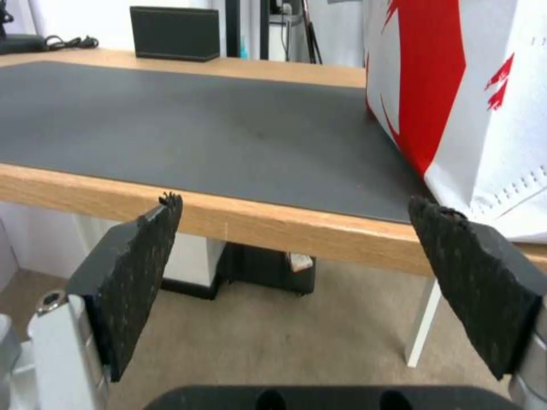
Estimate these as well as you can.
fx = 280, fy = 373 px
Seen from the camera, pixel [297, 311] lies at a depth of 1186 mm.
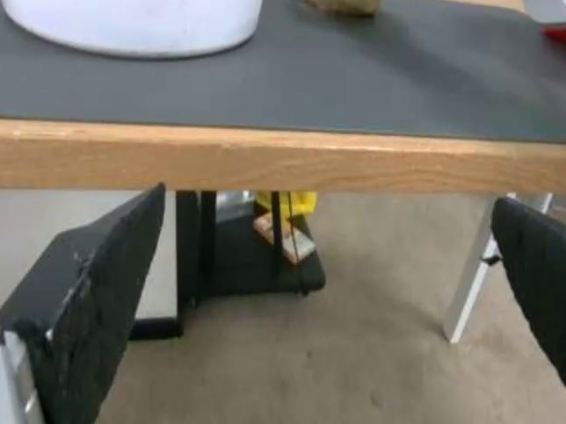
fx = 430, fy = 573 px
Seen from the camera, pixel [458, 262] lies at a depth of 1592 mm.
